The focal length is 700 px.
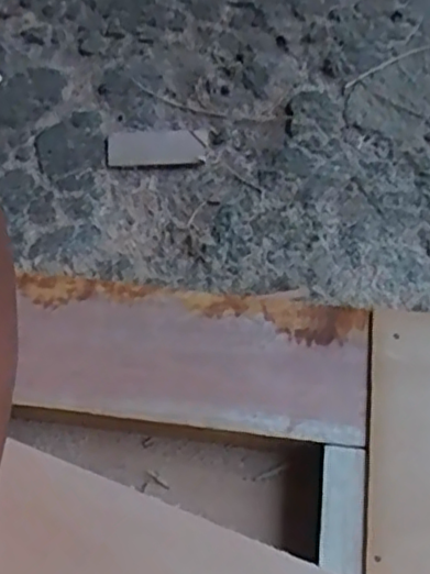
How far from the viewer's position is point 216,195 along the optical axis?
21.74 inches

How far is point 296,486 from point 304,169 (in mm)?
267

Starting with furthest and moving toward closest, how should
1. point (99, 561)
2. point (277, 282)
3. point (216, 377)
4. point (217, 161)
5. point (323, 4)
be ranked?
point (323, 4)
point (217, 161)
point (277, 282)
point (216, 377)
point (99, 561)

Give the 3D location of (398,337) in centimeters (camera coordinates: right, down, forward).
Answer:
(9.9, 2.7, 38.6)

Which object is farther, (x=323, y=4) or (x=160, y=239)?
(x=323, y=4)

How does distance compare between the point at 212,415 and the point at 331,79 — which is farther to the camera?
the point at 331,79

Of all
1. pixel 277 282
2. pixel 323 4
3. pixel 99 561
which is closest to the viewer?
pixel 99 561

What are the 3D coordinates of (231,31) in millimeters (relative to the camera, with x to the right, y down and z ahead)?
(15, -228, 625)

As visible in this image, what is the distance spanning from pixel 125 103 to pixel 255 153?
11.7 cm

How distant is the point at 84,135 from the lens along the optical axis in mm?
566

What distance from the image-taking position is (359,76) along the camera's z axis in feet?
1.965

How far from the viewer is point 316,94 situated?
591 mm

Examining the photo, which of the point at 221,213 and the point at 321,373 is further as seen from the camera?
the point at 221,213

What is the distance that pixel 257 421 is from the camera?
36.6 cm

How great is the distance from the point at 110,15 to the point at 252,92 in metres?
0.152

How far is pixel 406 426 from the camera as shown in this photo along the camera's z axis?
1.212 feet

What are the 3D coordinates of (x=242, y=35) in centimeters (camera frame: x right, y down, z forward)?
(2.4, -22.3, 62.3)

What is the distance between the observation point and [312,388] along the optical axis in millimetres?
375

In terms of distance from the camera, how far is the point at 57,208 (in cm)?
54.0

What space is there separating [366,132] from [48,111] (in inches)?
10.31

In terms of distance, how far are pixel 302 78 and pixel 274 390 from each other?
0.331m

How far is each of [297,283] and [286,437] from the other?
17.0 centimetres

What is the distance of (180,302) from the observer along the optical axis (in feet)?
1.303
